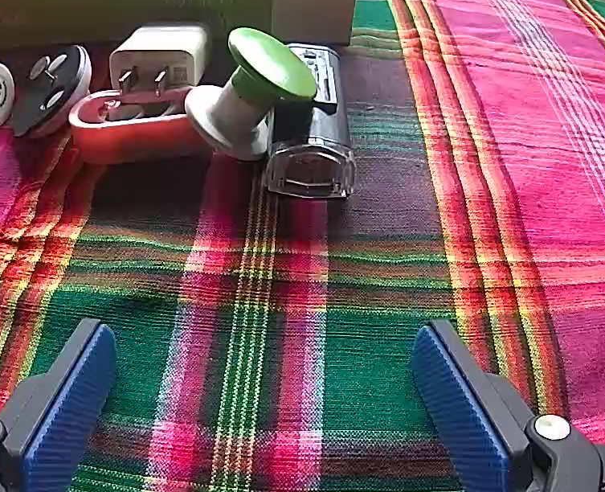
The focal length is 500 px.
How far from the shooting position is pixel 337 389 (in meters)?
0.120

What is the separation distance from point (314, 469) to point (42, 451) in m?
0.062

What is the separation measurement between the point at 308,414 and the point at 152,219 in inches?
3.01

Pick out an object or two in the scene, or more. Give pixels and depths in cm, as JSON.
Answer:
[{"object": "open green box", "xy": [135, 0], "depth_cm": 19.5}, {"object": "white charger", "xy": [159, 60], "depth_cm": 16.4}, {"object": "green-topped spool", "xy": [255, 96], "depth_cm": 15.0}]

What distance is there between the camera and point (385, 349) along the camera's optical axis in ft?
0.418

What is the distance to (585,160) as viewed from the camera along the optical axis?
0.592 ft

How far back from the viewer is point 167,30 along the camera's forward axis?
181 millimetres

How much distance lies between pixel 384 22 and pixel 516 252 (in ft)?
0.492

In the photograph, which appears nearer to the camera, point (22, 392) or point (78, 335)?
point (22, 392)

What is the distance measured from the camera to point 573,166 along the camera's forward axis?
0.581 feet

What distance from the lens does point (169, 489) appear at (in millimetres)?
101

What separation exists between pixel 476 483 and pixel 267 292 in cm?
7.7

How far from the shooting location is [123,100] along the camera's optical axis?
0.527 feet

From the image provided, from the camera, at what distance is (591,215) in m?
0.161

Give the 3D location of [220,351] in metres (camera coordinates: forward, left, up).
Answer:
(0.124, 0.021, -0.027)

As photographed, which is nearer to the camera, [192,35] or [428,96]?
[192,35]

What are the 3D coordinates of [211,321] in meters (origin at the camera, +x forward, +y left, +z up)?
(0.129, 0.024, -0.020)

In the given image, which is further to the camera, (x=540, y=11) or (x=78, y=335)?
(x=540, y=11)
